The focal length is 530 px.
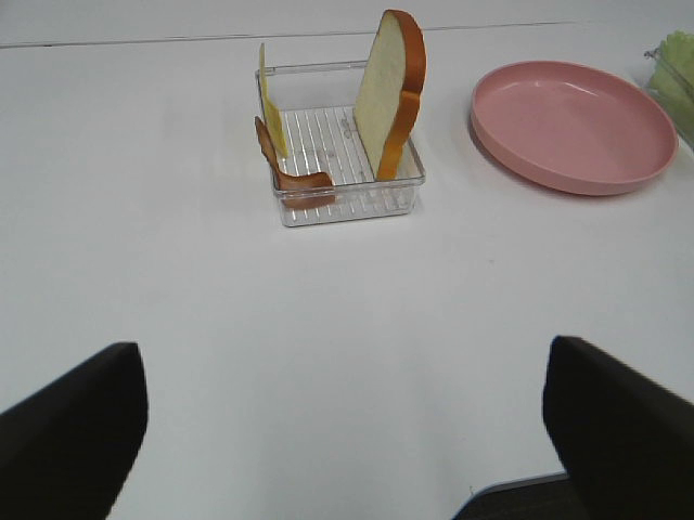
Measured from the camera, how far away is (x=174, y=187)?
50.7 cm

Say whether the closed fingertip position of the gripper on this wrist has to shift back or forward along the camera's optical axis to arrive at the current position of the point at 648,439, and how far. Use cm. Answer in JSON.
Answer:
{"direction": "back", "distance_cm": 3.5}

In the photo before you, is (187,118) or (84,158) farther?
(187,118)

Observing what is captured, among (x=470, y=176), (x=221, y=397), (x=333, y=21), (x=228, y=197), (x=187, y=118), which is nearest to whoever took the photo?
(x=221, y=397)

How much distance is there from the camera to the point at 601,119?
0.601 metres

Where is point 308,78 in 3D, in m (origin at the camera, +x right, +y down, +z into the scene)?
(-0.039, -0.170, 0.576)

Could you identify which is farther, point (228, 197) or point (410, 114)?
point (228, 197)

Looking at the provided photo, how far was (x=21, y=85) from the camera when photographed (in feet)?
1.962

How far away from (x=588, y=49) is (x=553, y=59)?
60 millimetres

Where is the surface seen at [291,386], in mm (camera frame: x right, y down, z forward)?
(-38, 107, 383)

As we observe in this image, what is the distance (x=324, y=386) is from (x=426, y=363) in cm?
7.8

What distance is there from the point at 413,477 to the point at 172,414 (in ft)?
0.543

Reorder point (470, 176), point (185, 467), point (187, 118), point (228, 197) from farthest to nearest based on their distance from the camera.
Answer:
1. point (187, 118)
2. point (470, 176)
3. point (228, 197)
4. point (185, 467)

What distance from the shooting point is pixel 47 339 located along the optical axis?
0.397 m

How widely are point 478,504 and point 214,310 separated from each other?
23.2 centimetres

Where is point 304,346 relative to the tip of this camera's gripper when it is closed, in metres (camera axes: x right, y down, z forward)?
(-0.031, 0.051, 0.283)

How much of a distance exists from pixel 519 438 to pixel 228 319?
227 millimetres

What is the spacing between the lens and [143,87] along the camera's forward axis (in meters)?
0.609

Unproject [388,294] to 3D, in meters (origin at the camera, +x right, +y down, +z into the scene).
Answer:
(0.036, 0.048, 0.439)

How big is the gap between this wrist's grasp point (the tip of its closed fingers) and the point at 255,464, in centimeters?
26.0

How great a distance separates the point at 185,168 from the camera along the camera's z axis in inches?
20.65

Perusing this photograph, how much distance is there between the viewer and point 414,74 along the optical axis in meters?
0.444

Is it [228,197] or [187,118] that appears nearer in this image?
[228,197]

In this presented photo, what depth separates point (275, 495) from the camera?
1.098ft

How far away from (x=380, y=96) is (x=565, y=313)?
25.2 centimetres

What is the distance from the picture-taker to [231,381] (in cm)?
38.2

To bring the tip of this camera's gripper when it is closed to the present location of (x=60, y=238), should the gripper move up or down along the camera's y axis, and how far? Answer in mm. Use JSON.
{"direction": "up", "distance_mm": 29}
